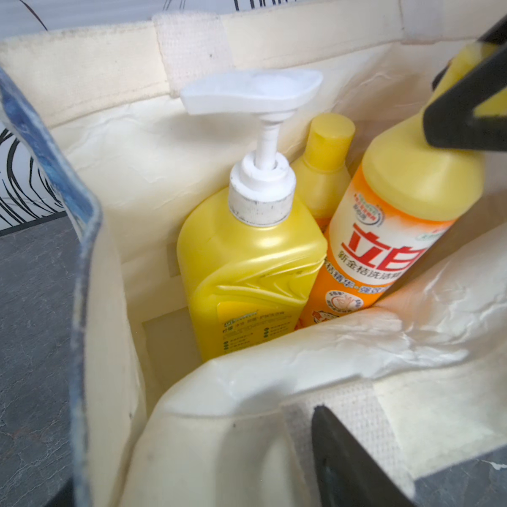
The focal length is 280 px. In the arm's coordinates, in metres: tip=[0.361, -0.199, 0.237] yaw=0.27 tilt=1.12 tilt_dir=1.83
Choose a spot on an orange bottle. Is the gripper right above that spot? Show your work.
Orange bottle: at (390, 245)
Going straight down, the gripper lands at: (222, 464)
Error right in the image ~ 0.084 m
Error up in the image ~ 0.075 m
Image right, in the arm's axes = (cos(yaw), sin(yaw)) = (cos(0.27), sin(0.27)) = (0.964, 0.267)
Image up, in the arm's axes = (-sin(yaw), cos(yaw)) = (-0.267, 0.964)
Move = error right * image right + error up * image up = 0.084 * (0.964, 0.267) + 0.075 * (-0.267, 0.964) = (0.061, 0.095) m
Target = tip + move = (0.361, -0.199) + (0.061, 0.095) = (0.422, -0.104) m
Length of the move = sqrt(0.061**2 + 0.095**2) = 0.113 m
Lined up (within 0.02 m)? 0.113 >= 0.02, so no
